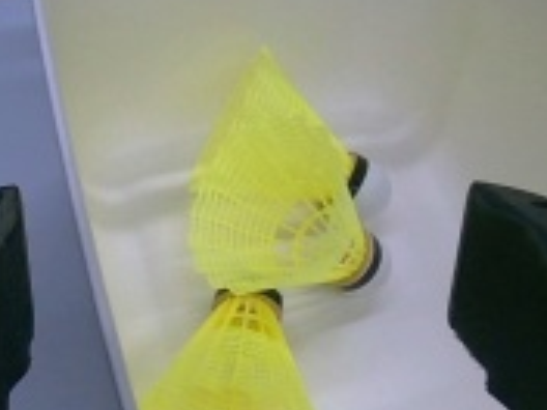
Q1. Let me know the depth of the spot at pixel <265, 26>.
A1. 0.280 m.

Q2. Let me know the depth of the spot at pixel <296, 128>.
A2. 0.272 m.

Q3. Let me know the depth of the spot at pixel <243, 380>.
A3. 0.216 m.

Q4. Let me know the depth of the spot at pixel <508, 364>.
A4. 0.097 m.

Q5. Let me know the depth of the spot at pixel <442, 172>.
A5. 0.322 m.

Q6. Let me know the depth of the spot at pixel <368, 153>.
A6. 0.329 m.

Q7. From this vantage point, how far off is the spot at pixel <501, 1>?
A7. 0.274 m.

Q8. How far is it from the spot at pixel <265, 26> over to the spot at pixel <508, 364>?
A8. 0.210 m.

